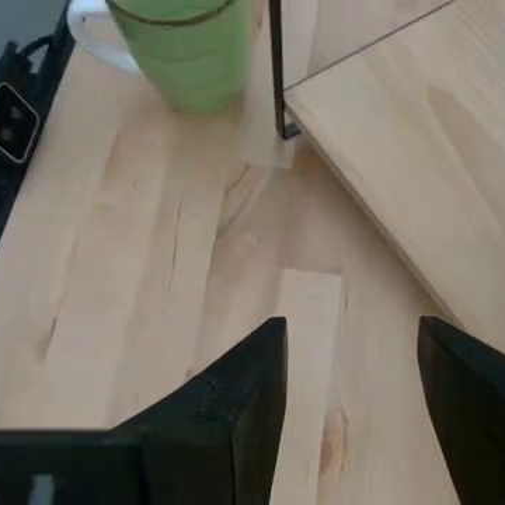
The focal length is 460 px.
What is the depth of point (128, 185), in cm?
33.4
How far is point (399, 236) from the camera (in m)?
0.286
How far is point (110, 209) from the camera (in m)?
0.327
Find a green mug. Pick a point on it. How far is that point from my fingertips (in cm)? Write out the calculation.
Where the fingertips would meet: at (359, 332), depth ≈ 10.9 cm
Green mug: at (185, 35), depth ≈ 26.8 cm
Ahead = object depth - fingertip depth = 26.8 - 10.9 = 15.9 cm
Right of the fingertips ≈ -8.7 cm
Down from the fingertips ≈ -14.9 cm
Total distance = sqrt(ahead^2 + right^2 + down^2) = sqrt(15.9^2 + (-8.7)^2 + (-14.9)^2) = 23.5 cm
